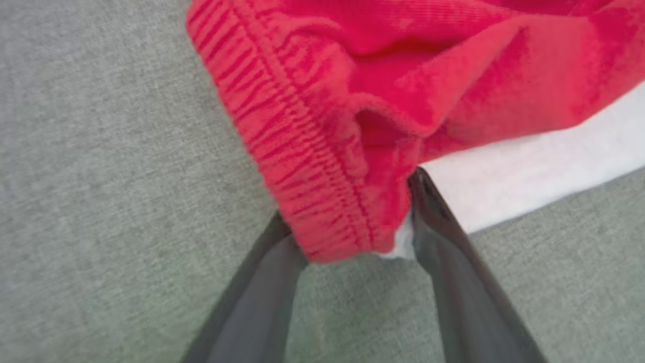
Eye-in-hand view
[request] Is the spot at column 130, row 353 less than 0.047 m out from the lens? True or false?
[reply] False.
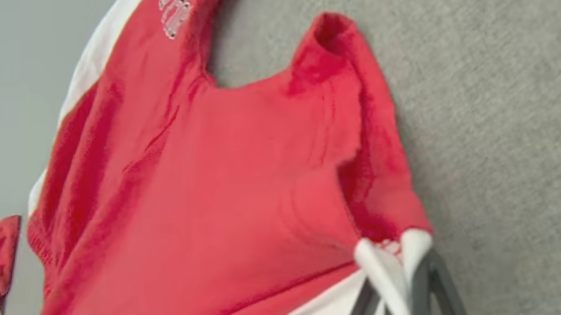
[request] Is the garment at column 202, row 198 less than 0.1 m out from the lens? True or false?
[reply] False.
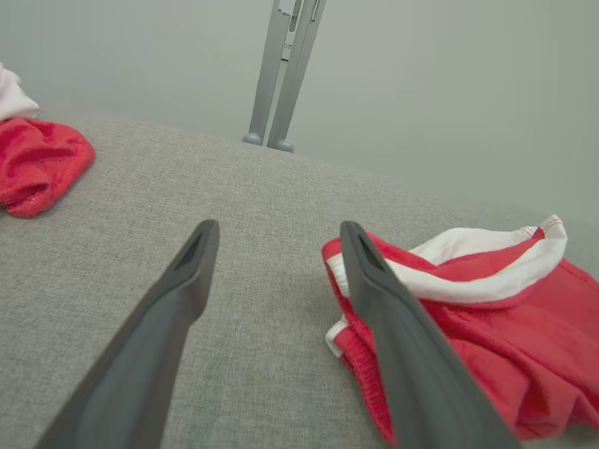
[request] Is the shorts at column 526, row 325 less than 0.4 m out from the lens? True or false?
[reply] True.
